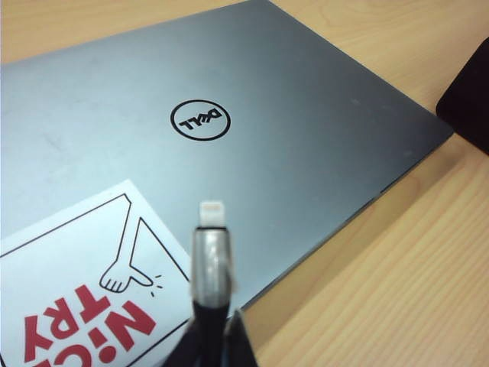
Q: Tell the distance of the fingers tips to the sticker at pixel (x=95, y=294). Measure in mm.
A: 88 millimetres
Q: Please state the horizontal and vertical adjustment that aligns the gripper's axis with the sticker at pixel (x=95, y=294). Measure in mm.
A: left 61 millimetres and down 41 millimetres
